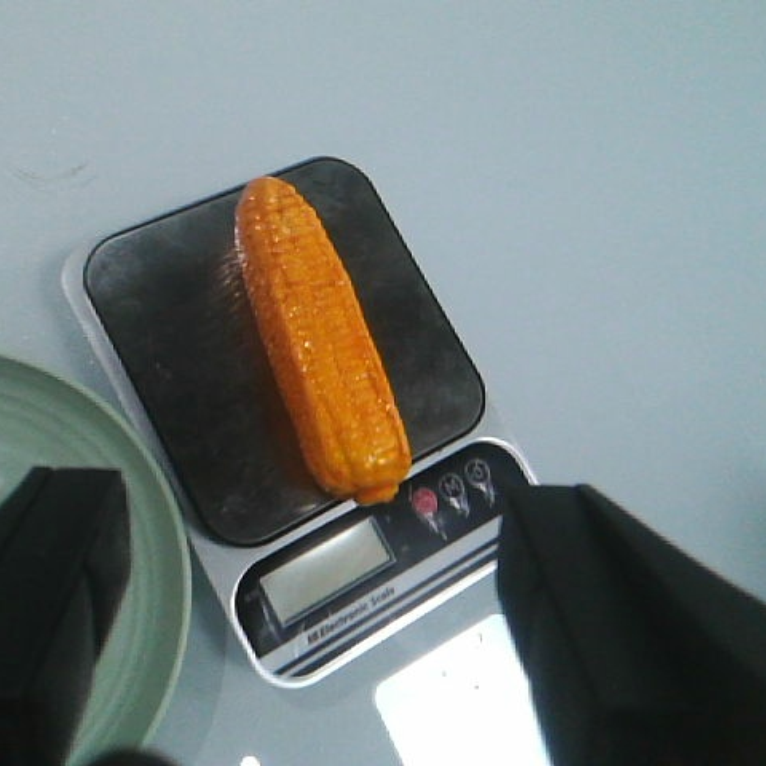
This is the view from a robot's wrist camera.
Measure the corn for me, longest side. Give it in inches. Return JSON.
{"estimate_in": 5.3}
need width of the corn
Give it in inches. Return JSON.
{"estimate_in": 1.6}
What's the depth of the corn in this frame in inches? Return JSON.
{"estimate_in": 11.6}
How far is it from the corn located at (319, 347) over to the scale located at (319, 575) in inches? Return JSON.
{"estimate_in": 3.8}
